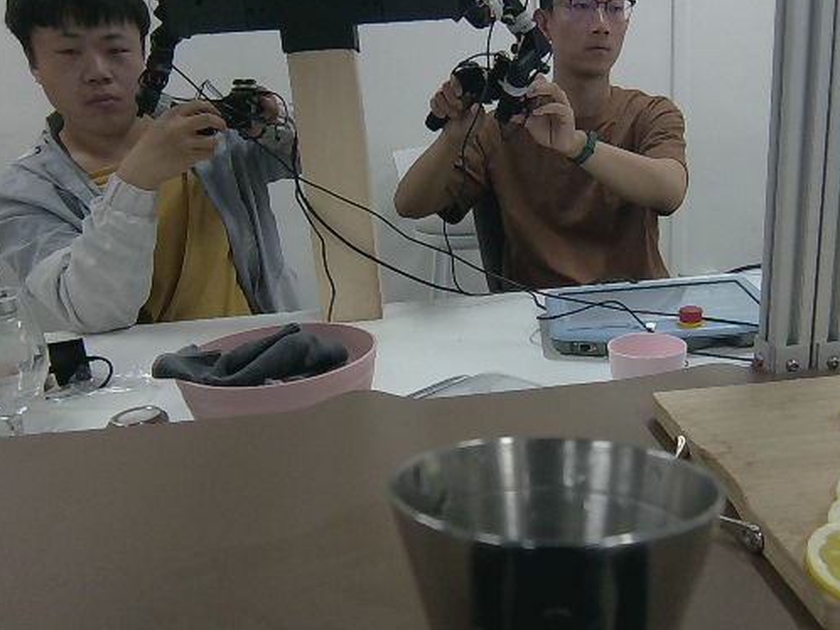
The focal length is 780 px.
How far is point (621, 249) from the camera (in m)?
1.650
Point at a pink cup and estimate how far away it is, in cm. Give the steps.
Pixel: (636, 353)
Endpoints: (609, 355), (685, 355)
Size in the image = 685 - 609 = 76 px
Actual size ~ 7.0 cm
Depth = focal length * actual size / size in the image = 780 * 7.0 / 76 = 71.8 cm
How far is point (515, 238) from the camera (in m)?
1.653
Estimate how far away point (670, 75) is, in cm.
244.4
